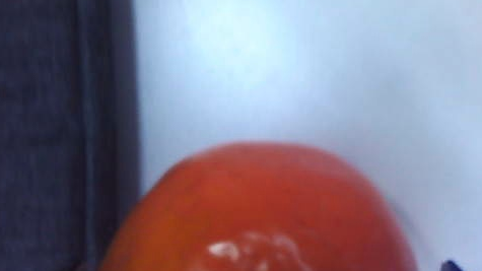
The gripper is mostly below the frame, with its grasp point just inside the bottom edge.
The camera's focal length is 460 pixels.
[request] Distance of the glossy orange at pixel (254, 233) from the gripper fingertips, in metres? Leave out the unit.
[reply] 0.009
